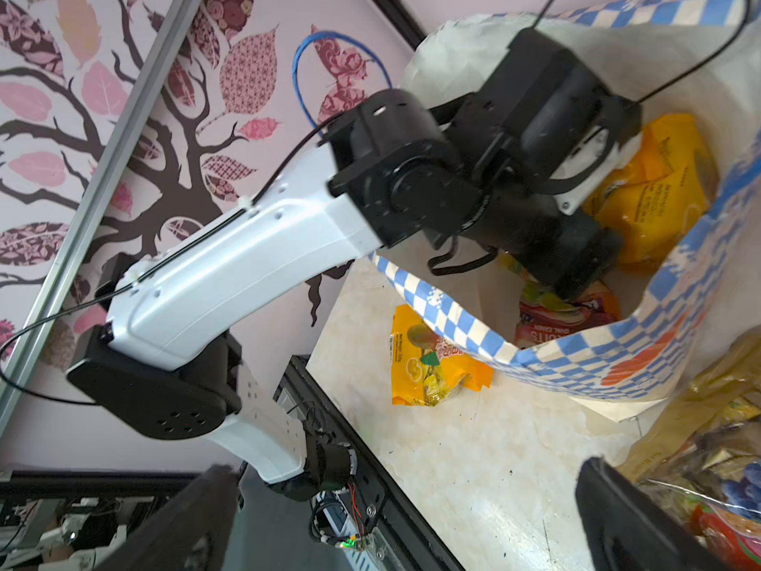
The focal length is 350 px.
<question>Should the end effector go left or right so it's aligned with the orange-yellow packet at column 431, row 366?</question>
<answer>Right.</answer>
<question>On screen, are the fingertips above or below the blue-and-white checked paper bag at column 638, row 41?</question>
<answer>Below.</answer>
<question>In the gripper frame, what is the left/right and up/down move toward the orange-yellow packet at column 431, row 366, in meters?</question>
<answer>Right 0.030 metres, down 0.222 metres.</answer>
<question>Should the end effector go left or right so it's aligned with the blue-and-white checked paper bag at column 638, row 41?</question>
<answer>Right.</answer>
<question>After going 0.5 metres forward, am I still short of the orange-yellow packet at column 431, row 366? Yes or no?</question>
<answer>No.</answer>
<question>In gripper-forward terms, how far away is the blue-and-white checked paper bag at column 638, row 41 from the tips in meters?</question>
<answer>Around 0.239 metres.</answer>
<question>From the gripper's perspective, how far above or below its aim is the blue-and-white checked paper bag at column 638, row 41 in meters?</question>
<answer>Up 0.118 metres.</answer>
